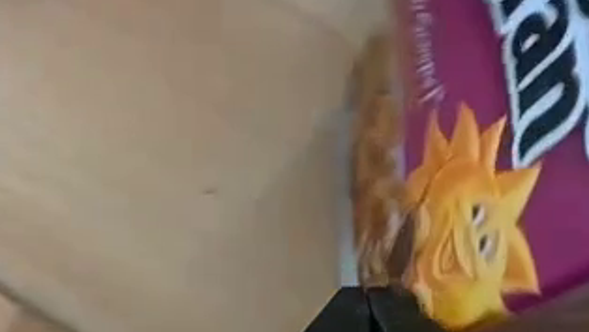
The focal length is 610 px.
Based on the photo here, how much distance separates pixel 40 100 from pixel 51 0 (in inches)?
1.17

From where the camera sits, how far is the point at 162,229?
0.134 metres

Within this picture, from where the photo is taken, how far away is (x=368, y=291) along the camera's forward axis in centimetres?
10.1

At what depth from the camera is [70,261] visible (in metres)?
0.126

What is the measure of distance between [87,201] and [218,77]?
0.046 metres

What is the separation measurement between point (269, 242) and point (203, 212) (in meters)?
0.016

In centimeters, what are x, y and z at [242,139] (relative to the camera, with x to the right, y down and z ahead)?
(-1.2, -0.6, 14.9)

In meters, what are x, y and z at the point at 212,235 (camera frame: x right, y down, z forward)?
(-0.018, 0.016, 0.136)

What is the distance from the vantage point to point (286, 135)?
0.152 m

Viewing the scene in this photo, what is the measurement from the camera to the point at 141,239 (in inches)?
5.19

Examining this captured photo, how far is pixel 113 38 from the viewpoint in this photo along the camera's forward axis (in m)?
0.154

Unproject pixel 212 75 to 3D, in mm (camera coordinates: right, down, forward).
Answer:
(-20, -22, 155)

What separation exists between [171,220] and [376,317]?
0.202 feet

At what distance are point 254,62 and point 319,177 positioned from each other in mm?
36

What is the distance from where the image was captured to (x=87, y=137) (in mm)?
140

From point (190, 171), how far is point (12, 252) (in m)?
0.041

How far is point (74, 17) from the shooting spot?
0.506ft

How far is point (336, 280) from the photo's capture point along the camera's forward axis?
0.450 feet
